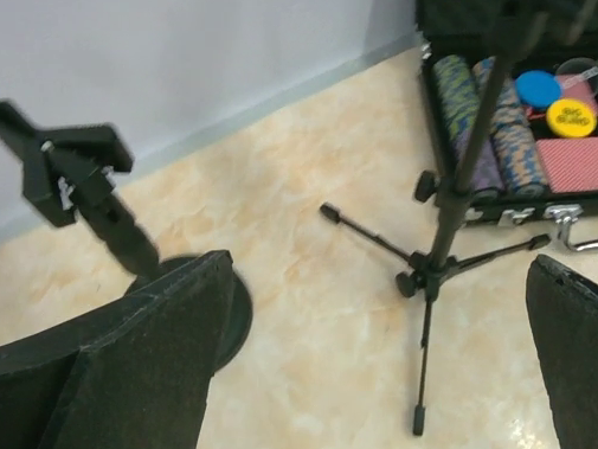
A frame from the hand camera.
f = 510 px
remaining stroke from the jaw tips to the stand at pixel (71, 156): 91mm
the stand at pixel (71, 156) lateral side vs the fingertips: Left
